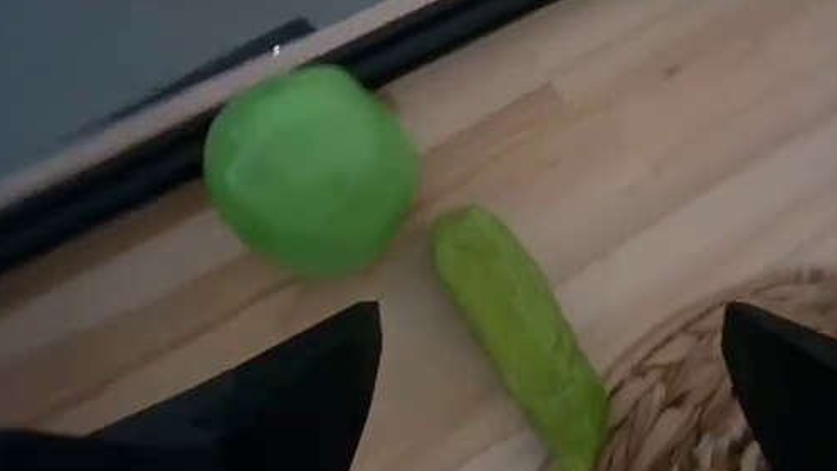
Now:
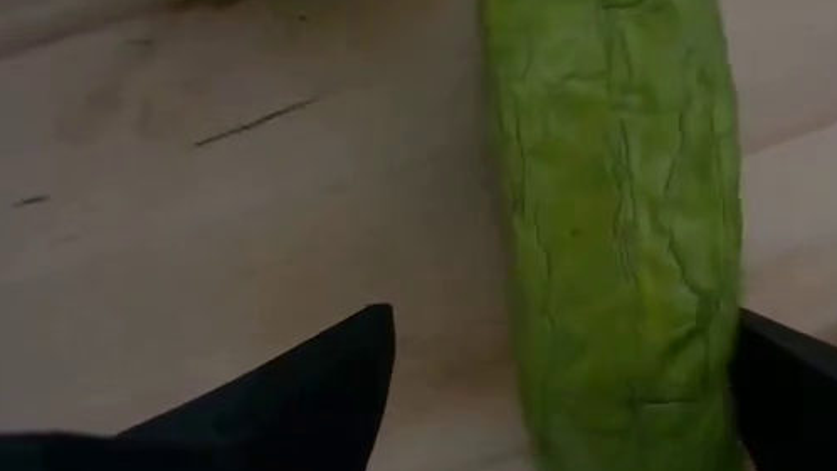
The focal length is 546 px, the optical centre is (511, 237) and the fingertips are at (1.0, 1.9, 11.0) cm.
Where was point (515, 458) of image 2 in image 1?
[517, 432]
